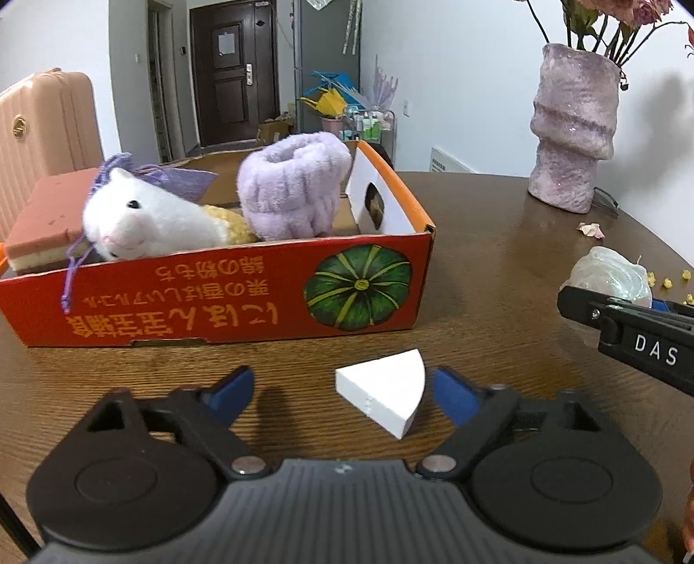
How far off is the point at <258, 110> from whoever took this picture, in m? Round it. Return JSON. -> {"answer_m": 3.90}
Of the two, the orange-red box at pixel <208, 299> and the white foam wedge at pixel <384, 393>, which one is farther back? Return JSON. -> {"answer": "orange-red box"}
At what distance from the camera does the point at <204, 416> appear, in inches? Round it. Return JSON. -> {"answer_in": 3}
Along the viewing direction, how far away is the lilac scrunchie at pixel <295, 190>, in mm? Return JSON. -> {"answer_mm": 171}
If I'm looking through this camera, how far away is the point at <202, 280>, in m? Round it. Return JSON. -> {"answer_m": 0.16}
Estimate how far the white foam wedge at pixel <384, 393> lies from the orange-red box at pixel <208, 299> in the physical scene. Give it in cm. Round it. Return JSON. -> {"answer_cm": 10}
